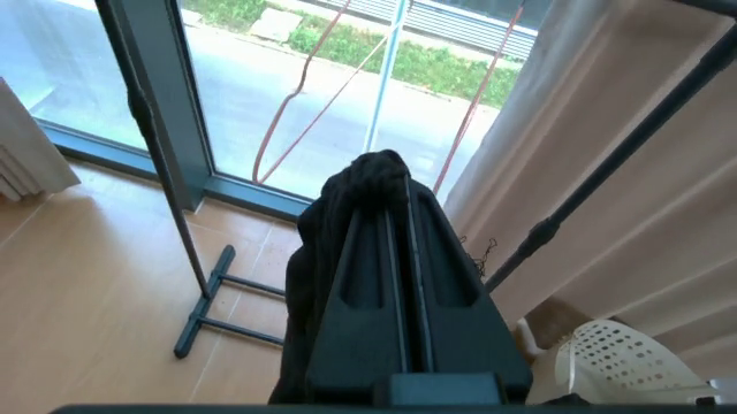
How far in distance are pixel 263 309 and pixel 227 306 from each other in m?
0.120

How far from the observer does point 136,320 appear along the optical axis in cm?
119.2

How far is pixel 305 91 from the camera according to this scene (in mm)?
1076

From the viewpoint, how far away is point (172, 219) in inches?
55.80

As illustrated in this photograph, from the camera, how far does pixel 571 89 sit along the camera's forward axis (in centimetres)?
64.2

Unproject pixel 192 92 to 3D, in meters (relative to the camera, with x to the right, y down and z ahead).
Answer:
(-0.557, -0.370, 1.179)

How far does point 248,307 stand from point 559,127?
42.60 inches

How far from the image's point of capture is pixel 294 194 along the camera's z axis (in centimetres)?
150.4

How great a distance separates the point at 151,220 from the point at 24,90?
2.108 feet

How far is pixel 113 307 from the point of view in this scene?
3.936 ft

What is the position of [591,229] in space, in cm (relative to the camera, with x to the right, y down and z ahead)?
(53.3, 5.0, 88.2)

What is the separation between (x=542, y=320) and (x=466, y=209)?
2.362ft

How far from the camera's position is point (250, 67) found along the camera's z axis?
1059 millimetres

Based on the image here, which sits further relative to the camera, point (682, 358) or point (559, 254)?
point (682, 358)

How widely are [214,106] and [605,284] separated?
1.325 metres

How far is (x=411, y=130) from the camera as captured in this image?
1091 mm

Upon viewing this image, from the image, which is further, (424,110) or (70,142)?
(70,142)

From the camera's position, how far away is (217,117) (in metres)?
1.260

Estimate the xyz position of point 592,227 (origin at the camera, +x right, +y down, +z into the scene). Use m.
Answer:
(0.533, 0.045, 0.878)

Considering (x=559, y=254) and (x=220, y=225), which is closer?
(x=559, y=254)

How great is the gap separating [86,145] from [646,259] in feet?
6.316
